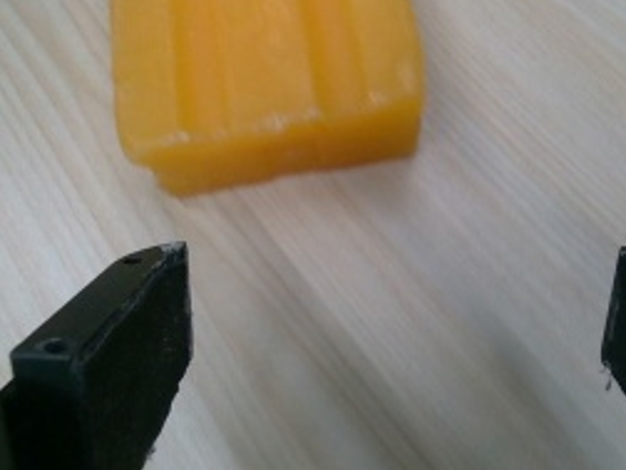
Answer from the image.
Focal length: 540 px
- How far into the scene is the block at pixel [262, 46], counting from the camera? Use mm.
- Looking through the camera, the block at pixel [262, 46] is about 122 millimetres away.
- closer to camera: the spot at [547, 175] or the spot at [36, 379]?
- Weighing the spot at [547, 175] against the spot at [36, 379] for camera distance, the nearer is the spot at [36, 379].
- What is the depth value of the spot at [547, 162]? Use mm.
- The camera is separated from the spot at [547, 162] by 143 millimetres.
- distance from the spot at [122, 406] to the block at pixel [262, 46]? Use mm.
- The Euclidean distance from the spot at [122, 406] to the block at pixel [262, 46] measures 83 millimetres.
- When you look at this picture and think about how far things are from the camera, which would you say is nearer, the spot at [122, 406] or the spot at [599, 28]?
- Looking at the spot at [122, 406] and the spot at [599, 28], what sits nearer the lens is the spot at [122, 406].
